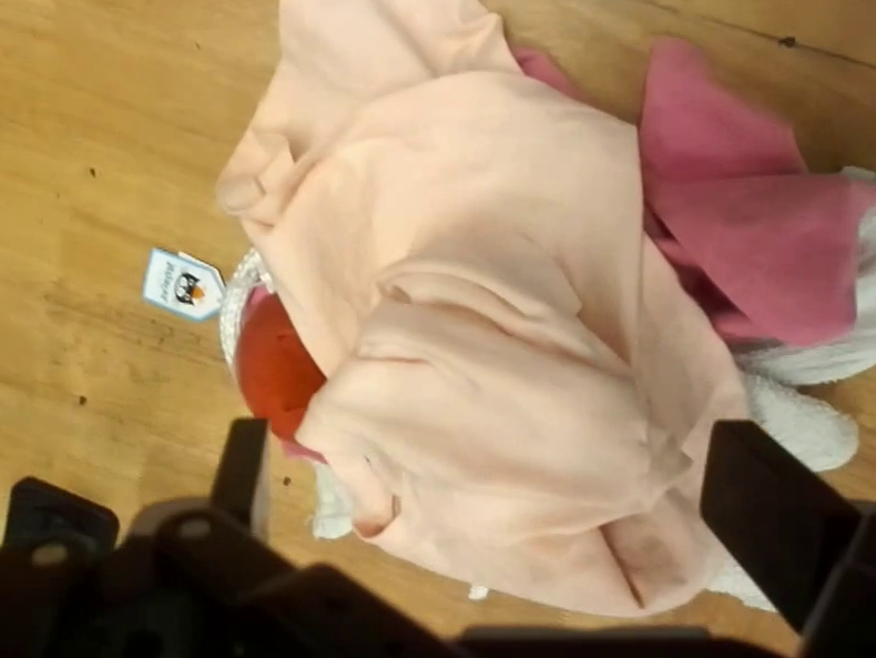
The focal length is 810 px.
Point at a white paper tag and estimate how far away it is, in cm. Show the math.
Location: (183, 287)
Edges: (145, 272), (221, 298)
Apparent size = sqrt((221 - 145)**2 + (298 - 272)**2) = 80 px
Real size ~ 4.8 cm
Depth = focal length * real size / apparent size = 810 * 4.8 / 80 = 48.6 cm
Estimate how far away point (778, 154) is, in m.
0.34
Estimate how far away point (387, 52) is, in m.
0.38
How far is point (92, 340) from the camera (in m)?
0.50
